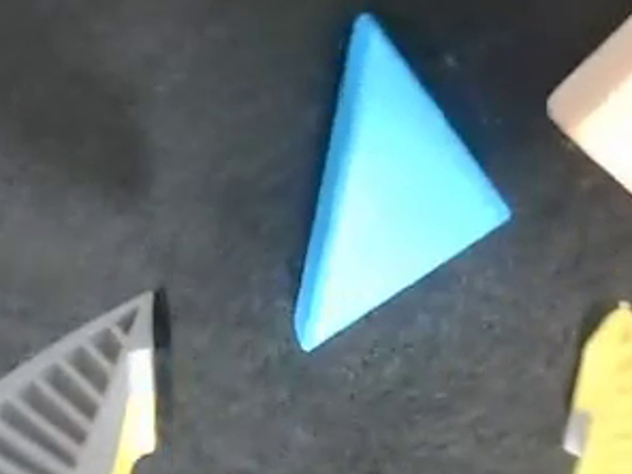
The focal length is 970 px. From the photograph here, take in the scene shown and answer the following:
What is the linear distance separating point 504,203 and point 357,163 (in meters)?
0.02

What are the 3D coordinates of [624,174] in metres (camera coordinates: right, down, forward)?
(0.040, -0.008, 0.132)

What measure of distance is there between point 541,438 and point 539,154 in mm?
54

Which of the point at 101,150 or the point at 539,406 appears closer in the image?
the point at 101,150

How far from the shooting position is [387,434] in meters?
0.16

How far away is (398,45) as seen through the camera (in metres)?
0.12

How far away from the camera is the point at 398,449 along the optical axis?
0.524ft

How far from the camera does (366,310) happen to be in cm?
13.4

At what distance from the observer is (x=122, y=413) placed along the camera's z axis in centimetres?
10.9

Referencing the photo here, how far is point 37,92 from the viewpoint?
0.11m

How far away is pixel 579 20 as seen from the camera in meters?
0.12

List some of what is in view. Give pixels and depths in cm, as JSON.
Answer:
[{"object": "blue triangle", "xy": [396, 188], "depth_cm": 12.4}]

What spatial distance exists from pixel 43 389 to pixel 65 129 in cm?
3.3

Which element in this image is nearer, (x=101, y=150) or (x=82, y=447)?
(x=82, y=447)

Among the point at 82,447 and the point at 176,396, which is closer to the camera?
the point at 82,447

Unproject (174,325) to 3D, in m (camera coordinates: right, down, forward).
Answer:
(-0.020, 0.013, 0.137)

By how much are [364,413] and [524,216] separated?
0.04 m

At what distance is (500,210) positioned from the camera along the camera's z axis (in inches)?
5.12
